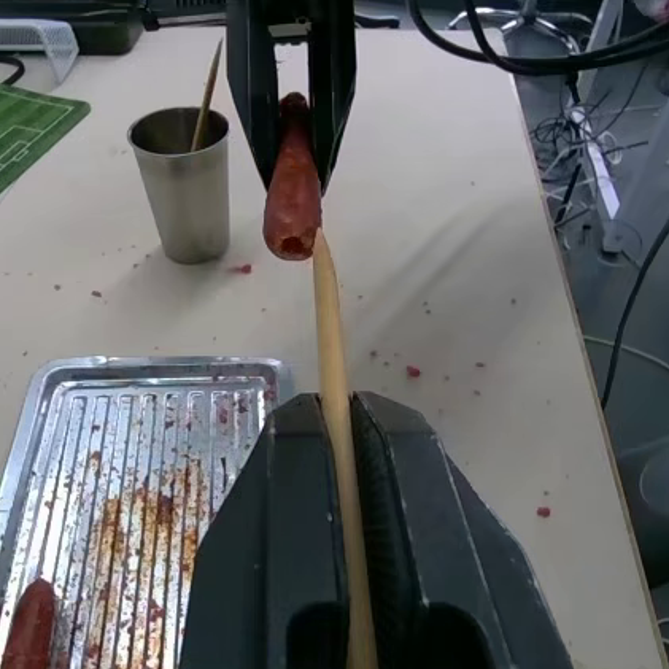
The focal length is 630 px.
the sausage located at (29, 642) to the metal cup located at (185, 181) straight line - 25 centimetres.
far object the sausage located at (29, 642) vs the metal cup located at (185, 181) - The metal cup.
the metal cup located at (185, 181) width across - 5 centimetres.
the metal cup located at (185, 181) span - 9 centimetres.
